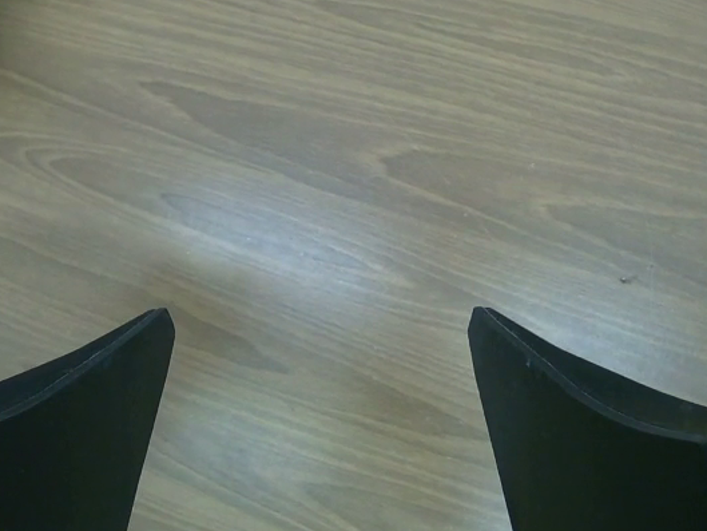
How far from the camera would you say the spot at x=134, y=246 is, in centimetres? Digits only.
36.4
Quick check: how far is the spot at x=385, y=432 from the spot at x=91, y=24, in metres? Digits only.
0.368
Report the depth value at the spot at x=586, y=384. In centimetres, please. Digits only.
9.2
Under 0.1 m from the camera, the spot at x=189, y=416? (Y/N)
N
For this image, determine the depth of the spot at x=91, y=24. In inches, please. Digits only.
15.3
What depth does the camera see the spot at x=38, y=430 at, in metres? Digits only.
0.084
